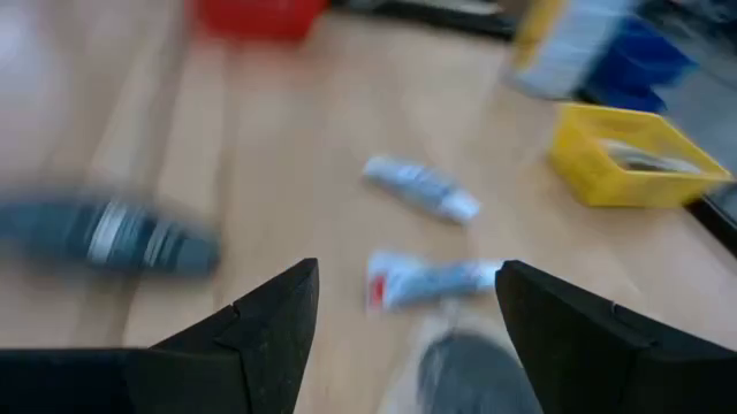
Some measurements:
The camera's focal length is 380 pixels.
**Question:** side-to-side offset of the dark grey oblong bottle from fingertips
In centimetres, please. Answer in JSON. Use signs: + is right.
**Answer:** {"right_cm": -14.3}

**Question:** How far ahead, along the approach direction, is the dark grey oblong bottle from the gripper fingers in centimetres? Answer in JSON.
**Answer:** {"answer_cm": 7.7}

